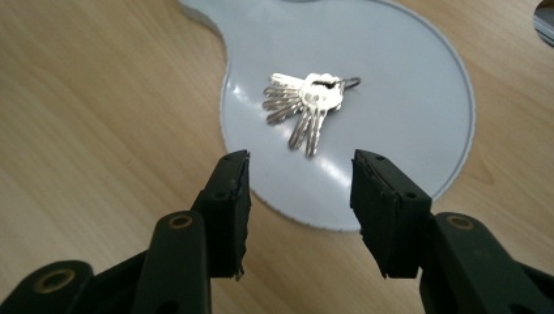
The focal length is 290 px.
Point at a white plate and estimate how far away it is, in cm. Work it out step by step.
Location: (404, 118)
Edge pixels: (221, 115), (474, 115)
Span in the image = 474 − 221 = 253 px
Actual span ≈ 16.9 cm
Depth = focal length × actual span / span in the image = 290 × 16.9 / 253 = 19.4 cm
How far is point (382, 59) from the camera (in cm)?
20.0
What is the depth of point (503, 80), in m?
0.20
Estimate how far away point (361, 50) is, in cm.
20.2
